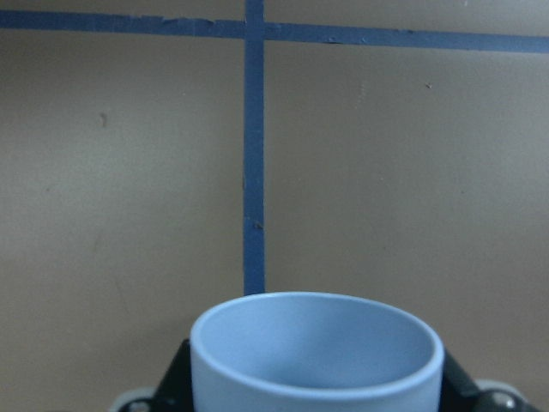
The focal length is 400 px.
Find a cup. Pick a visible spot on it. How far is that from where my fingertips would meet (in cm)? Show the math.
Where the fingertips would meet: at (305, 350), depth ≈ 16.0 cm
Cup: at (285, 351), depth ≈ 15.9 cm
Ahead = object depth − fingertip depth = 15.9 − 16.0 = -0.1 cm
Right of the fingertips ≈ -0.8 cm
Down from the fingertips ≈ 0.0 cm
Straight-line distance = √(ahead² + right² + down²) = √((-0.1)² + (-0.8)² + 0.0²) = 0.8 cm
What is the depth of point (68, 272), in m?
0.182
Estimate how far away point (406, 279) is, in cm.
19.4
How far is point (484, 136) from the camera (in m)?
0.207
